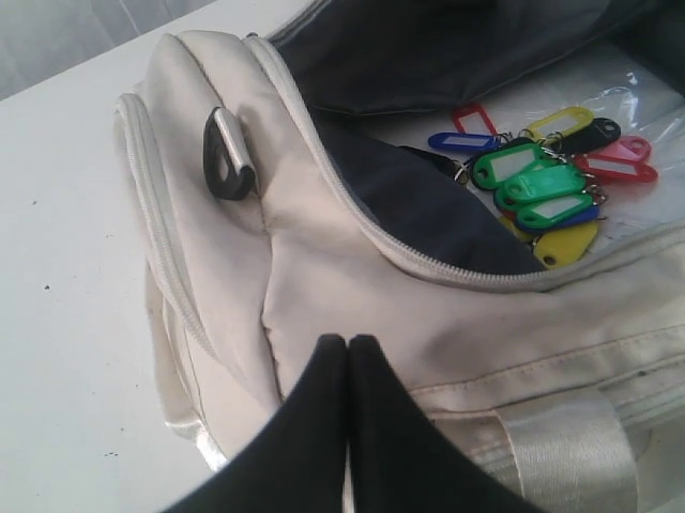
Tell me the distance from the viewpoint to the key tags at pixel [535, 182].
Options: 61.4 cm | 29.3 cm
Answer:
29.3 cm
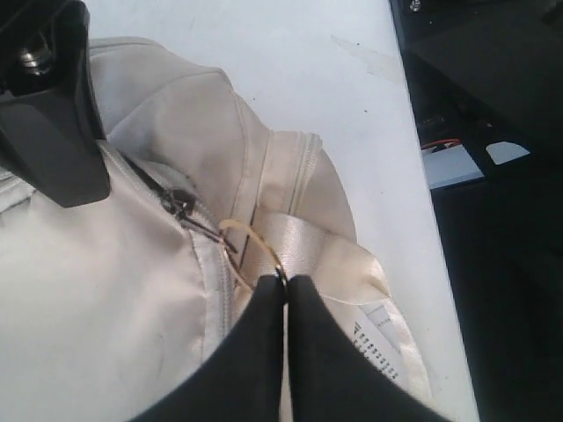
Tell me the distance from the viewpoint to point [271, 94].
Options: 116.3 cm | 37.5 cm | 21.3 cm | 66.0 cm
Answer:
37.5 cm
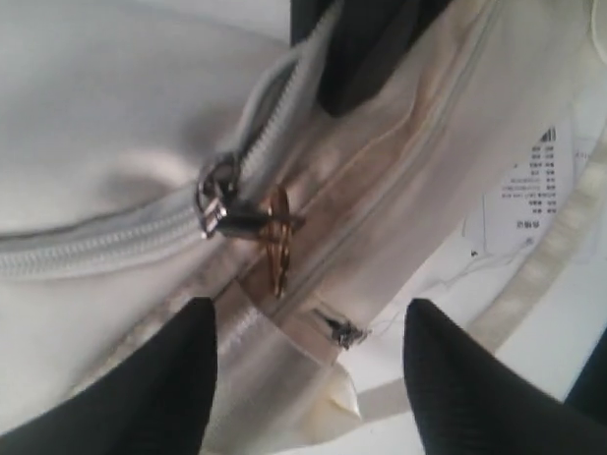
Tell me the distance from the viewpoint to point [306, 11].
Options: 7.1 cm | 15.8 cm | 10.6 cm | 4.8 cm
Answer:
10.6 cm
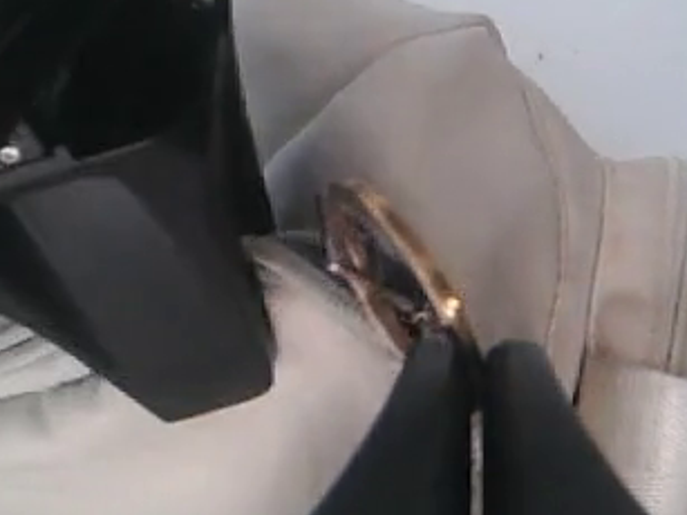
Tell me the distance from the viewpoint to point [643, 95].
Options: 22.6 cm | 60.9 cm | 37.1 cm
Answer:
37.1 cm
